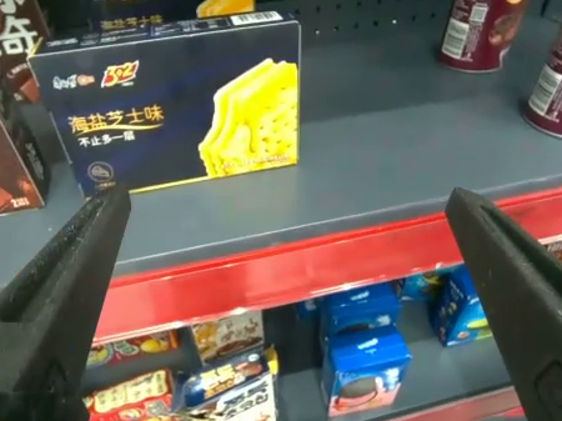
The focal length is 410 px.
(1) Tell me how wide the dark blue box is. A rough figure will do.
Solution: approx. 10 centimetres
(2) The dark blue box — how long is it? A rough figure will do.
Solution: approx. 16 centimetres
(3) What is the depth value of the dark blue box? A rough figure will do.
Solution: approx. 26 centimetres
